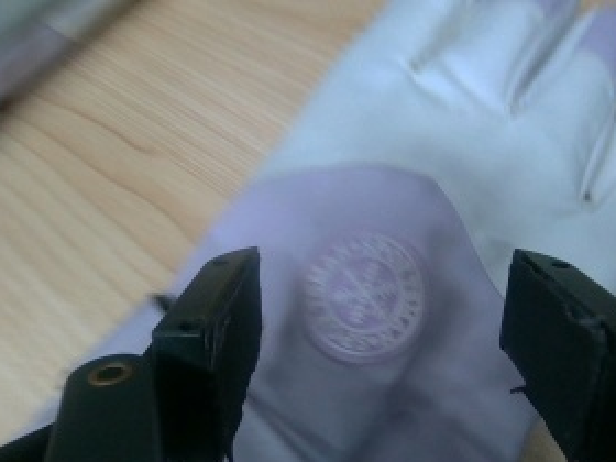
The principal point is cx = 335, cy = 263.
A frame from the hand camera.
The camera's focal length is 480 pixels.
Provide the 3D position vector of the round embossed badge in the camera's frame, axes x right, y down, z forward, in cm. (0.8, 0.5, 13.6)
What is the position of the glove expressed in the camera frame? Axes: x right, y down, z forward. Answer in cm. (4.3, -3.6, 15.8)
